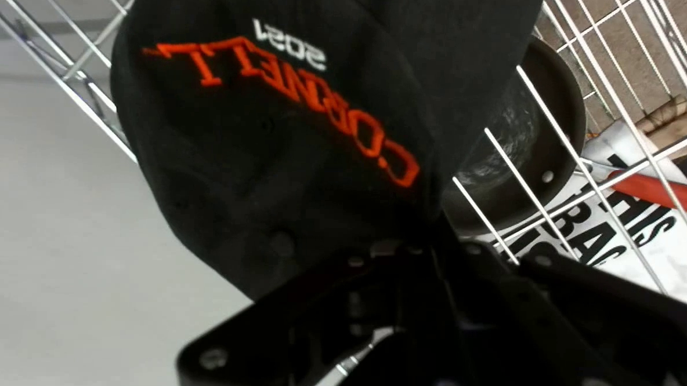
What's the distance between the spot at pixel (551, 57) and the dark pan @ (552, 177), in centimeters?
13.3 cm.
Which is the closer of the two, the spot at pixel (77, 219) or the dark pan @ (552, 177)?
The dark pan @ (552, 177).
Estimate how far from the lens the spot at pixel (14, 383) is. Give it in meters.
0.415 m.
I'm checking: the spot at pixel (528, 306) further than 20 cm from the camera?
No.
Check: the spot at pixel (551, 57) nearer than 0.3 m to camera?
No.
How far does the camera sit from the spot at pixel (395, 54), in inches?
6.2 in.
